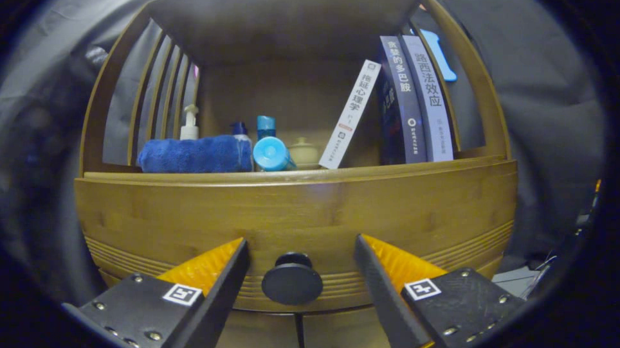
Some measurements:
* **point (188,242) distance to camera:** 14.4 centimetres
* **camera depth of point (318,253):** 14.9 centimetres
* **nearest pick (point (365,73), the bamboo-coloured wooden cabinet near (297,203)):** The bamboo-coloured wooden cabinet near (297,203)
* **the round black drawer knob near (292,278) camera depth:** 11.2 centimetres
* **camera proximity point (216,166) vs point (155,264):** Point (155,264)
